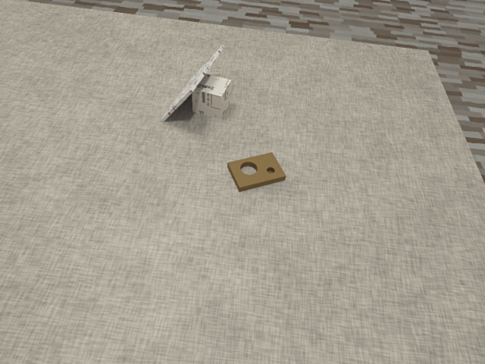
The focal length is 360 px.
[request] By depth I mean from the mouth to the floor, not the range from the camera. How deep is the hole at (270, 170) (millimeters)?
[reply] 8 millimetres
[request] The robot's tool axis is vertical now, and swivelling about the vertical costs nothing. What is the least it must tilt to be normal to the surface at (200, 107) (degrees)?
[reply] 90°
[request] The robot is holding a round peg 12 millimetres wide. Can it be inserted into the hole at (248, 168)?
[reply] yes
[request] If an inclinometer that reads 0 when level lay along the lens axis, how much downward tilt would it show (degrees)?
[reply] 50°
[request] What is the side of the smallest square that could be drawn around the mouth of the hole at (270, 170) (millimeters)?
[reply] 12 millimetres
